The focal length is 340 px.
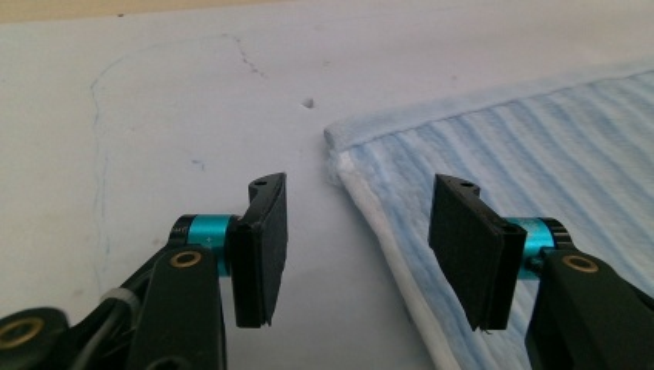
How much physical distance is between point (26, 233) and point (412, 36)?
21.0cm

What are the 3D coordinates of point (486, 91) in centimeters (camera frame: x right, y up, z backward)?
(8.7, 5.1, -18.3)

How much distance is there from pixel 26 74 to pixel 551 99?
0.266 meters

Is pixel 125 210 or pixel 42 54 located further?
pixel 42 54

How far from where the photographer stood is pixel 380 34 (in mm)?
203

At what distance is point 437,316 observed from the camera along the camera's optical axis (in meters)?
0.112

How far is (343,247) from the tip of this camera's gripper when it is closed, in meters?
0.018

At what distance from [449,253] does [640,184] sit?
0.132 m

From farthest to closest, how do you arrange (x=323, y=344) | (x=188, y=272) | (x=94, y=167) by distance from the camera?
(x=94, y=167) > (x=323, y=344) > (x=188, y=272)

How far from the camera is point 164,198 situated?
0.126 meters

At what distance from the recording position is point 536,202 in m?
0.143

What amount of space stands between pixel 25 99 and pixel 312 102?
0.127m

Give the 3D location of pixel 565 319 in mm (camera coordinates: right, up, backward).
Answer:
(41, -23, -57)

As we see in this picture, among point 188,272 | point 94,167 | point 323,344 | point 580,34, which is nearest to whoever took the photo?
point 188,272

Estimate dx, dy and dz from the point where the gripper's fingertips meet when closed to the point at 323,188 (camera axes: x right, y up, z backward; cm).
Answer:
(-1.1, 0.6, -2.3)

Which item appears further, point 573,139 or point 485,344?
point 573,139

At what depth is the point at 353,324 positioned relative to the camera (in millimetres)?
108

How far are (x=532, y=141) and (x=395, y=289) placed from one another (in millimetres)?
108

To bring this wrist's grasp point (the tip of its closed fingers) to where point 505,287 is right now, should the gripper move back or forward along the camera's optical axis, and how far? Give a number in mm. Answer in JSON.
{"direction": "back", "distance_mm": 42}

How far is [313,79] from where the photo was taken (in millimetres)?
174

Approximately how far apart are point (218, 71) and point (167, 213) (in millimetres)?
83

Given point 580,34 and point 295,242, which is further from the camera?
point 580,34

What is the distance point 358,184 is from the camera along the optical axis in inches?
5.47

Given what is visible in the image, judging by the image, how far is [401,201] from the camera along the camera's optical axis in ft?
0.448

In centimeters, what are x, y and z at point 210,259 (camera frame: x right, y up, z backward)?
(-2.3, -1.5, -6.5)

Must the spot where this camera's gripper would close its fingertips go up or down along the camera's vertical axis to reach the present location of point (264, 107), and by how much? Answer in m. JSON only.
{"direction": "up", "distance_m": 0.044}

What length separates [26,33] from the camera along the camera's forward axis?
0.171 meters
